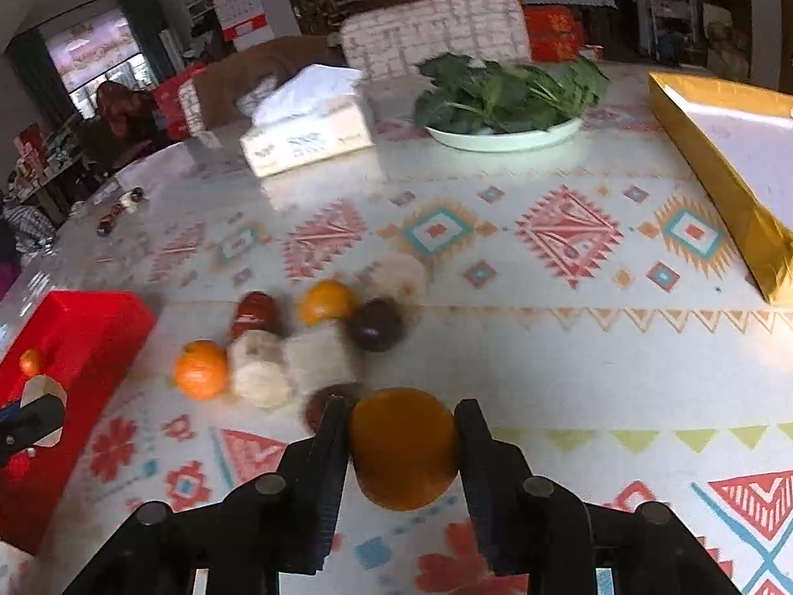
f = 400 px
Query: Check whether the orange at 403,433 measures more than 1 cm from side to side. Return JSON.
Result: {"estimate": true}
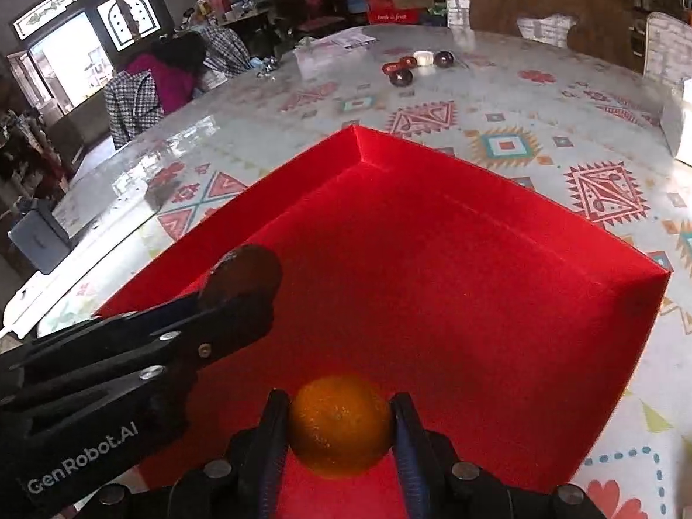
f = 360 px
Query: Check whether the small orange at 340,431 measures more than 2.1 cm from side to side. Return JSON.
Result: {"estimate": true}
